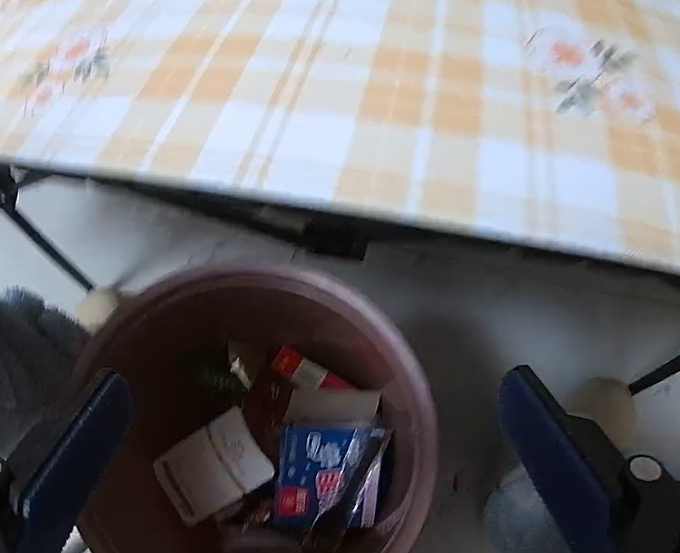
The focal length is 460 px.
[INFO] lens-to-dark reddish-brown trash bin at pixel (410, 388) distance: 29 cm
[INFO] range the dark reddish-brown trash bin at pixel (410, 388) to the point at (211, 323): 18 cm
[INFO] depth at the blue packet at pixel (328, 474): 34 cm
[INFO] depth at the point at (588, 76): 18 cm
